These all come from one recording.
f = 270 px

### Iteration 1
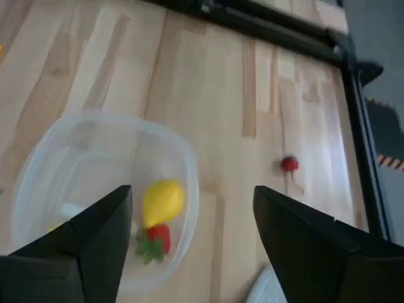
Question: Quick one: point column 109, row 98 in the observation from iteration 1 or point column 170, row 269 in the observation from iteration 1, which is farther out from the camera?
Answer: point column 109, row 98 in the observation from iteration 1


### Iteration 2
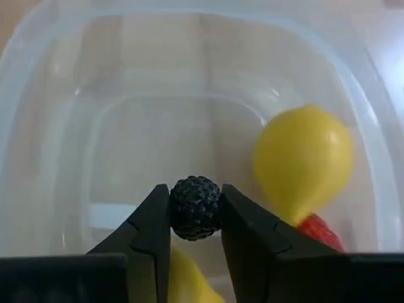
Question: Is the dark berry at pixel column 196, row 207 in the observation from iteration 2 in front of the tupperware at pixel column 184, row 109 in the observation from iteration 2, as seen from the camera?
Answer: yep

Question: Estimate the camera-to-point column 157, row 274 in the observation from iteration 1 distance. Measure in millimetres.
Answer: It's roughly 294 millimeters from the lens.

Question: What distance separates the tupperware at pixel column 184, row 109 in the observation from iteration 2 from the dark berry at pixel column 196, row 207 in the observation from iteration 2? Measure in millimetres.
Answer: My estimate is 84 millimeters.

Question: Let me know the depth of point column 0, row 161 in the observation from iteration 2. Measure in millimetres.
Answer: Somewhere near 141 millimeters.

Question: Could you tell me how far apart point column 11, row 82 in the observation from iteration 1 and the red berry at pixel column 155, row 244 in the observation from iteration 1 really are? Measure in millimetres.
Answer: Best guess: 259 millimeters.

